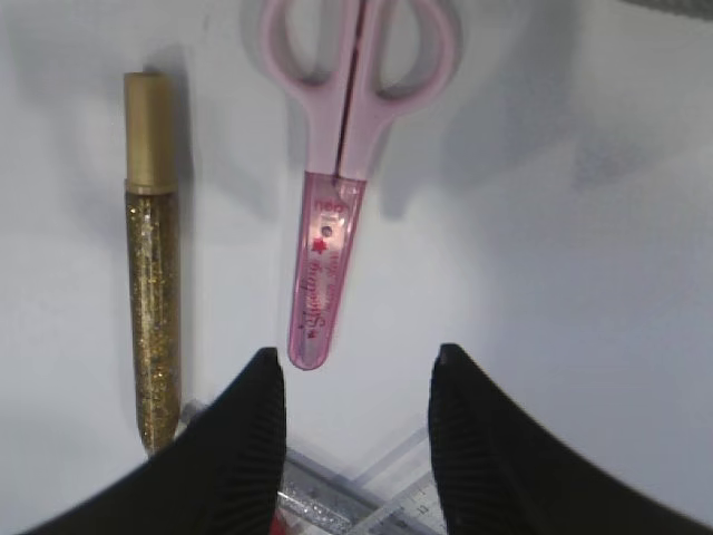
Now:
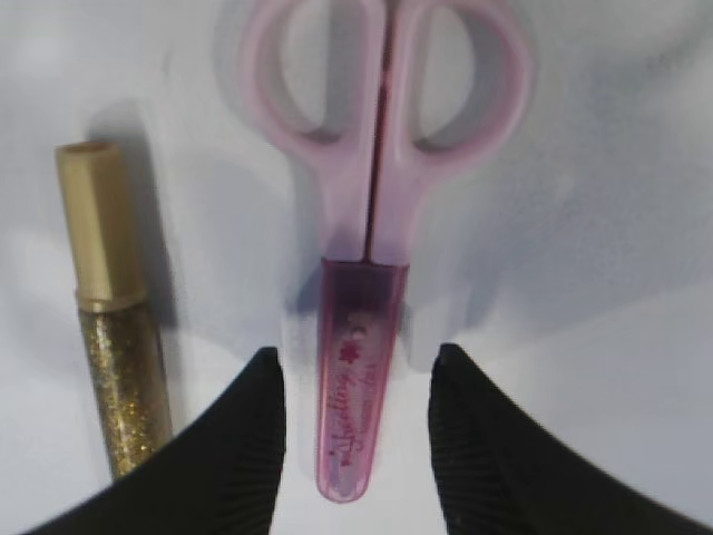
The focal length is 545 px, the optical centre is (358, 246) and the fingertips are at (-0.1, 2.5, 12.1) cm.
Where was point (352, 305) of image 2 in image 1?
[324, 207]
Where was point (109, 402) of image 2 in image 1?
[139, 267]
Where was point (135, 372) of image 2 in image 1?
[161, 245]
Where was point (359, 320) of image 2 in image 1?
[327, 220]
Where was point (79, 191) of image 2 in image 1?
[138, 103]
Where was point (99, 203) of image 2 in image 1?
[151, 113]
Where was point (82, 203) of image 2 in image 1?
[140, 112]
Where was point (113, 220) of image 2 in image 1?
[159, 127]
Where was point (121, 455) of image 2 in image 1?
[143, 312]
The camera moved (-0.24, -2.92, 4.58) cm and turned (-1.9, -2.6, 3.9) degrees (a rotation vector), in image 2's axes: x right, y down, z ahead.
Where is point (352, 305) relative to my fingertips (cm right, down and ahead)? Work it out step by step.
In image 1: (324, 207)
Lens distortion: small
Corrected for the turn = (324, 207) rotated by (1.9, 2.6, -3.9) degrees = (346, 190)
Shift in y = 190 - 305 = -115 px
Pixels from centre = 190 - 246 = -56 px
Depth = (focal length × move down - pixels from centre × move ahead) / shift = (545 × (-2.92) - (-56) × 4.58) / (-115) = (-1591.4 - (-256.48)) / (-115) = -1334.92 / (-115) = 11.6 cm
Right of the camera = (x - centre x) × depth / focal length = (352 - 358) × 11.6 / 545 = -0.1 cm
Down from the camera = (y - centre y) × depth / focal length = (305 - 246) × 11.6 / 545 = 1.3 cm
Offset = (right, down, depth) - fingertips = (-0.1, 1.3, 11.6) - (-0.1, 2.5, 12.1) = (0.0, -1.2, -0.5) cm
Is that point where the fingertips would close? maybe
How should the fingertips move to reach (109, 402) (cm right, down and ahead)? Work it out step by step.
In image 1: (139, 267)
Lens distortion: small
Corrected for the turn = (139, 267) rotated by (1.9, 2.6, -3.9) degrees = (169, 262)
Shift in y = 262 - 402 = -140 px
Pixels from centre = 262 - 246 = 16 px
Depth = (focal length × move down - pixels from centre × move ahead) / shift = (545 × (-2.92) - 16 × 4.58) / (-140) = (-1591.4 - 73.28) / (-140) = -1664.68 / (-140) = 11.9 cm
Right of the camera = (x - centre x) × depth / focal length = (109 - 358) × 11.9 / 545 = -5.4 cm
Down from the camera = (y - centre y) × depth / focal length = (402 - 246) × 11.9 / 545 = 3.4 cm
Offset = (right, down, depth) - fingertips = (-5.4, 3.4, 11.9) - (-0.1, 2.5, 12.1) = (-5.3, 0.9, -0.2) cm
Is that point where the fingertips would close? no
